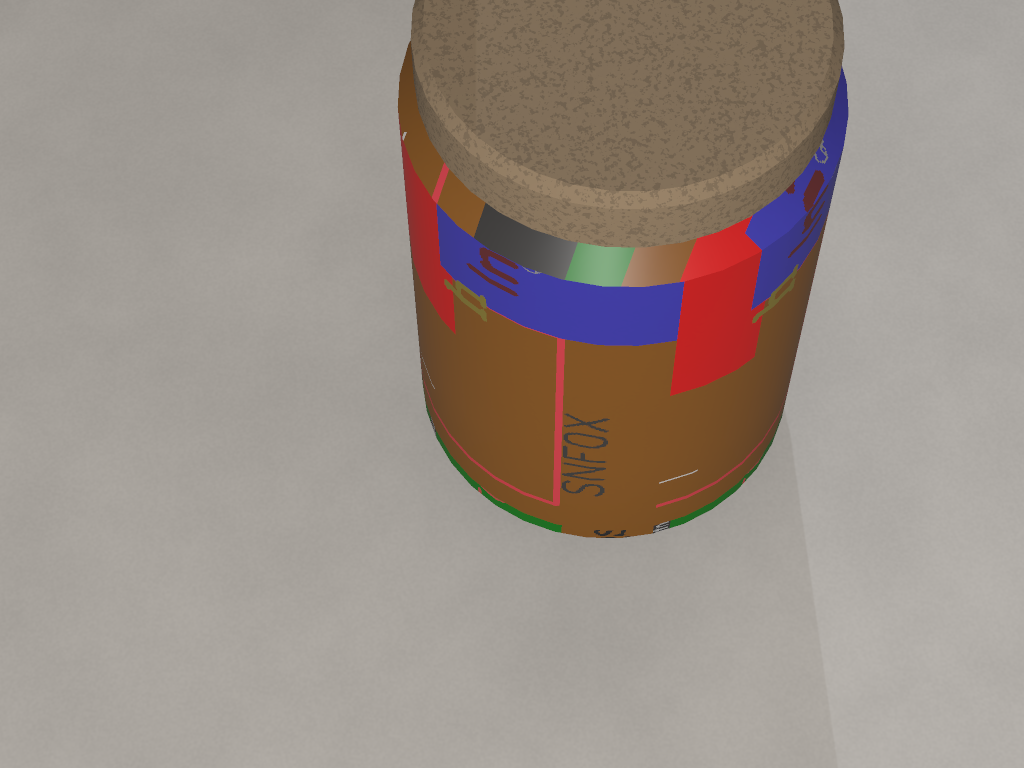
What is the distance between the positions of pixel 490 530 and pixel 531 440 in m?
0.044

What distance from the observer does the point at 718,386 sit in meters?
0.379

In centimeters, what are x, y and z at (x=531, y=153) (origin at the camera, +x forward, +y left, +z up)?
(32.8, -0.3, 3.6)

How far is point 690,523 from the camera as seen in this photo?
0.433 m

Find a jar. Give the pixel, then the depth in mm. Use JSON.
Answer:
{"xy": [615, 242], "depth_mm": 334}

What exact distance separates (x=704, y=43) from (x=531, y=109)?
0.031m

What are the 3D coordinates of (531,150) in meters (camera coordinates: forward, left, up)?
(0.328, -0.003, 0.036)

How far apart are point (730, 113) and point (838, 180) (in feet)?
0.483

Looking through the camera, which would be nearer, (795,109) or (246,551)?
(795,109)

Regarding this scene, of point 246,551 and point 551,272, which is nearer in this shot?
point 551,272

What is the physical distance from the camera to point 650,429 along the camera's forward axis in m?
0.385

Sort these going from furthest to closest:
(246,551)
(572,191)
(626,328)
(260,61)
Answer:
(260,61)
(246,551)
(626,328)
(572,191)

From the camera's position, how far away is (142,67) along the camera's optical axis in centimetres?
49.0

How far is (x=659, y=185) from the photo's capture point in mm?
325

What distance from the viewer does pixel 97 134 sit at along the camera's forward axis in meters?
0.481

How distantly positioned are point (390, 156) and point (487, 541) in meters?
0.098

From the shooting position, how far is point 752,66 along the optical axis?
0.336 m

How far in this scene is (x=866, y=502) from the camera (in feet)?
1.428
